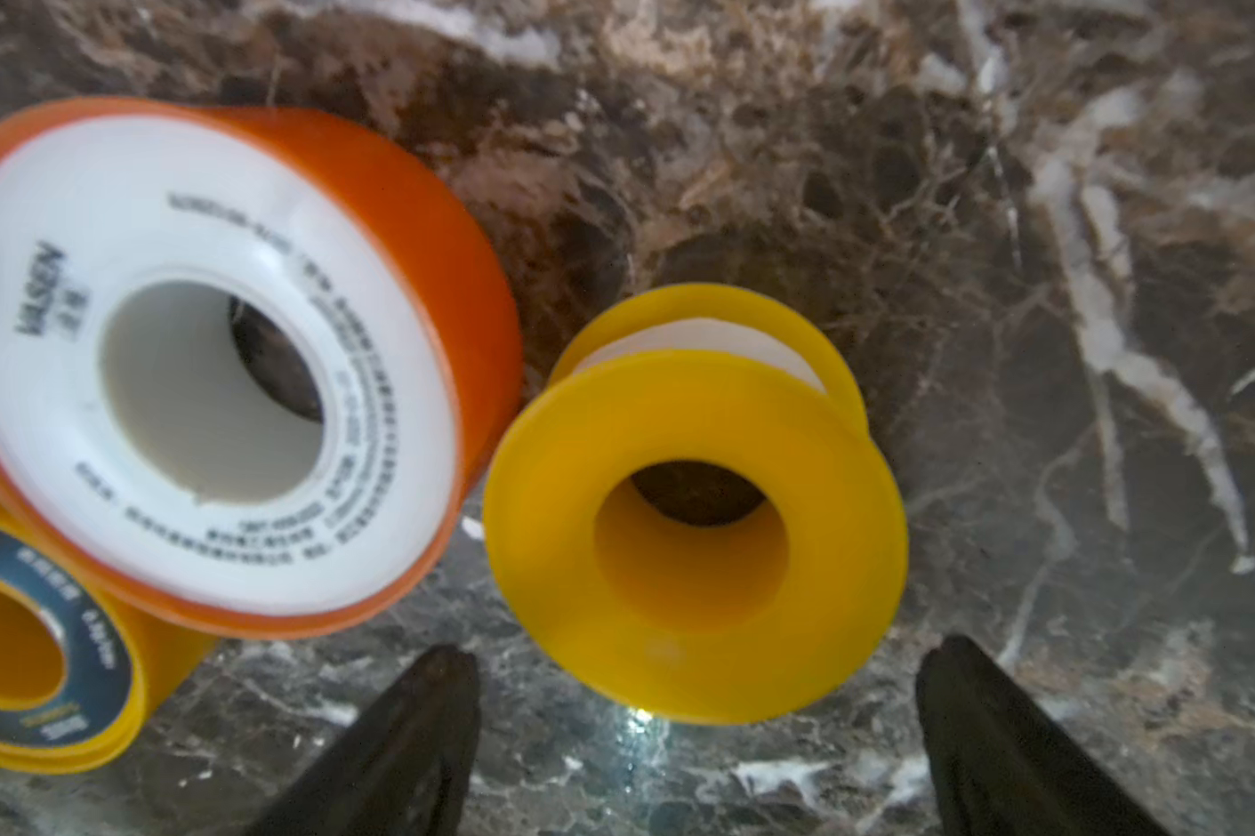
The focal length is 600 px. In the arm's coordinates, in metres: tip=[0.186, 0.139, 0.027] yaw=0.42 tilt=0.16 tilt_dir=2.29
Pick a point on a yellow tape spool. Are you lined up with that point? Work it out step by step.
Yellow tape spool: at (692, 643)
Going straight down, the gripper lands at: (701, 671)
Offset right in the picture ≈ -0.001 m
Offset up in the picture ≈ 0.010 m
Picture right, in the arm's axes = (cos(yaw), sin(yaw)) = (cos(0.42), sin(0.42)) = (0.913, 0.408)
Picture up, in the arm's axes = (-sin(yaw), cos(yaw)) = (-0.408, 0.913)
Move = offset right · picture right + offset up · picture up = -0.001 · (0.913, 0.408) + 0.010 · (-0.408, 0.913) = (-0.005, 0.009) m
New position = tip + move = (0.186, 0.139) + (-0.005, 0.009) = (0.181, 0.148) m
Length of the move = √((-0.005)² + 0.009²) = 0.010 m
Lined up (within 0.02 m)? 0.010 < 0.02, so yes
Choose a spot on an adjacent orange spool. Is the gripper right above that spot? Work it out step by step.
Adjacent orange spool: at (383, 355)
Going straight down, the gripper lands at: (701, 671)
Offset right in the picture ≈ -0.041 m
Offset up in the picture ≈ 0.051 m
Picture right, in the arm's axes = (cos(yaw), sin(yaw)) = (cos(0.42), sin(0.42)) = (0.913, 0.408)
Picture up, in the arm's axes = (-sin(yaw), cos(yaw)) = (-0.408, 0.913)
Move = offset right · picture right + offset up · picture up = -0.041 · (0.913, 0.408) + 0.051 · (-0.408, 0.913) = (-0.058, 0.030) m
New position = tip + move = (0.186, 0.139) + (-0.058, 0.030) = (0.128, 0.169) m
Length of the move = √((-0.058)² + 0.030²) = 0.065 m
Lined up (within 0.02 m)? 0.065 ≥ 0.02, so no
